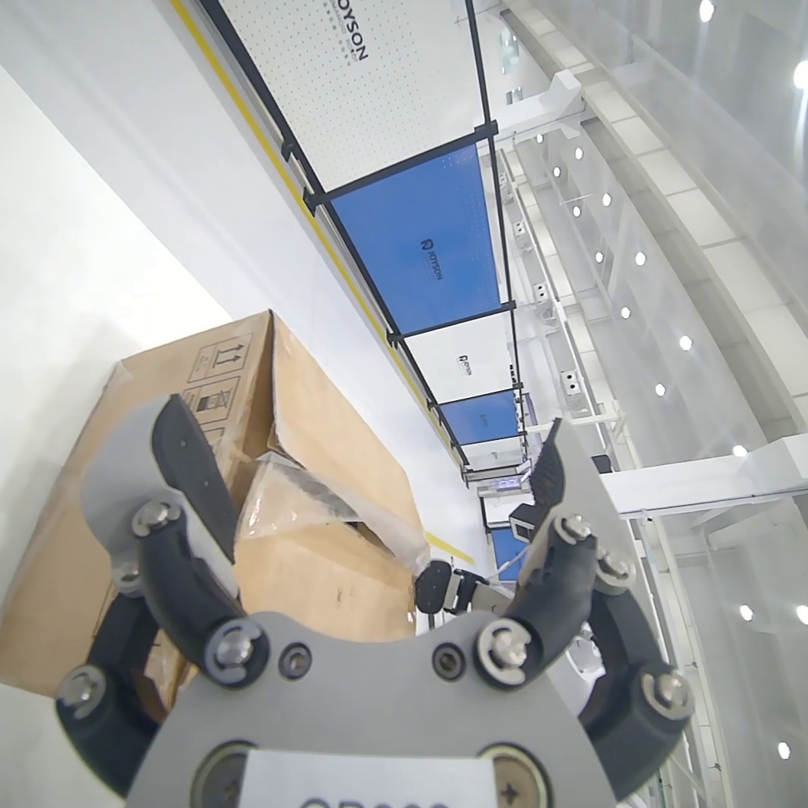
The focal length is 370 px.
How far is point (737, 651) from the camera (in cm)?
436.8
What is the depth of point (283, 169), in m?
1.891
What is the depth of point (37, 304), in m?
0.265
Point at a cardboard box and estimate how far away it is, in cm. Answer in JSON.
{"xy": [258, 394], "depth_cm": 22.8}
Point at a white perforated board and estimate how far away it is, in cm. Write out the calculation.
Position in the image: (369, 83)
Endpoints: (273, 96), (461, 19)
Apparent size = √((461 − 273)² + (96 − 19)²) = 203 px
True size ≈ 88.8 cm
Distance from the camera = focal length × true size / apparent size = 370 × 88.8 / 203 = 161.9 cm
